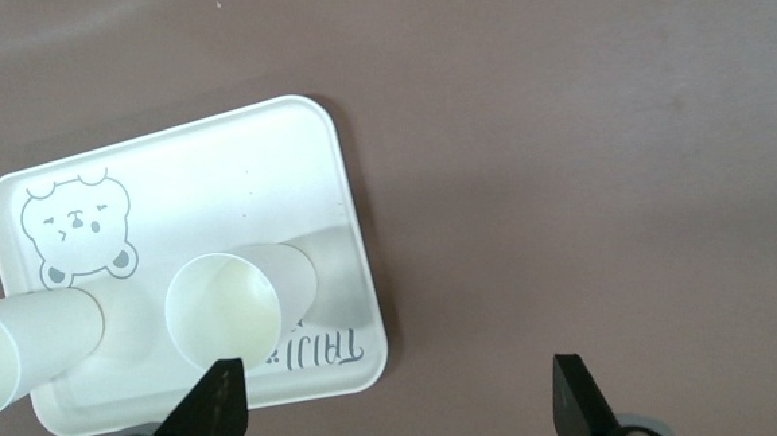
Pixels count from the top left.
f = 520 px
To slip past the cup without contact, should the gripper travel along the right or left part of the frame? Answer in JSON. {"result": "right"}
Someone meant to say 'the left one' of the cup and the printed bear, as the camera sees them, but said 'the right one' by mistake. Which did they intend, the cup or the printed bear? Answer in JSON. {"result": "the printed bear"}
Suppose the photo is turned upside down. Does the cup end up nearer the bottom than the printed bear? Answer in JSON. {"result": "no"}
